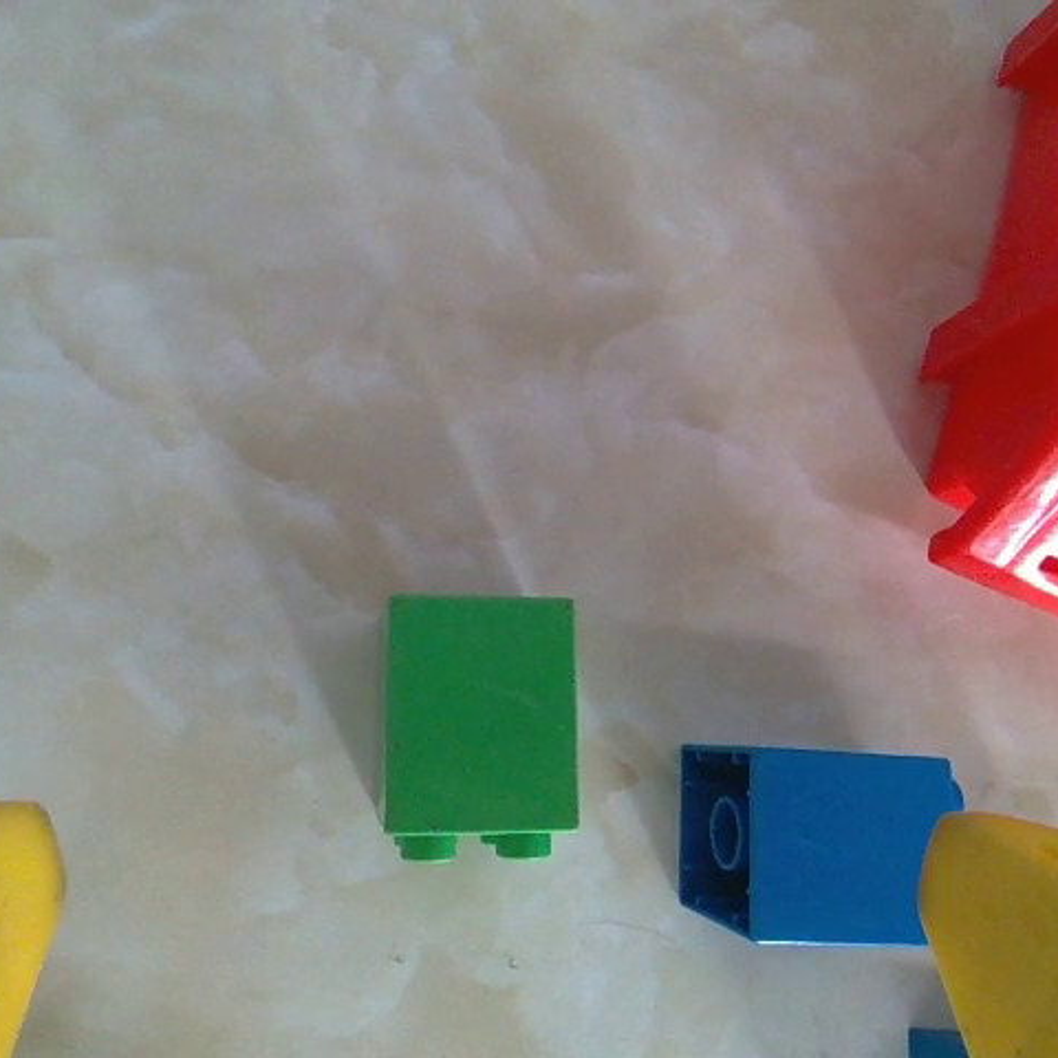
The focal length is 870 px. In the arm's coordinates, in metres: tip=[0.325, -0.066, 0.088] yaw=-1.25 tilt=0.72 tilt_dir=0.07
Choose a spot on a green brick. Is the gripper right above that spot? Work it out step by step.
Green brick: at (481, 715)
Spot straight below the gripper: (430, 819)
Error right in the image ≈ 0.009 m
Error up in the image ≈ 0.016 m
Image right, in the arm's axes = (cos(yaw), sin(yaw)) = (cos(-1.25), sin(-1.25)) = (0.315, -0.949)
Image up, in the arm's axes = (-sin(yaw), cos(yaw)) = (0.949, 0.315)
Move = error right · image right + error up · image up = 0.009 · (0.315, -0.949) + 0.016 · (0.949, 0.315) = (0.018, -0.004) m
Target = tip + move = (0.325, -0.066) + (0.018, -0.004) = (0.343, -0.070) m
Distance to move = √(0.018² + (-0.004)²) = 0.018 m
Lined up (within 0.02 m)? 0.018 < 0.02, so yes
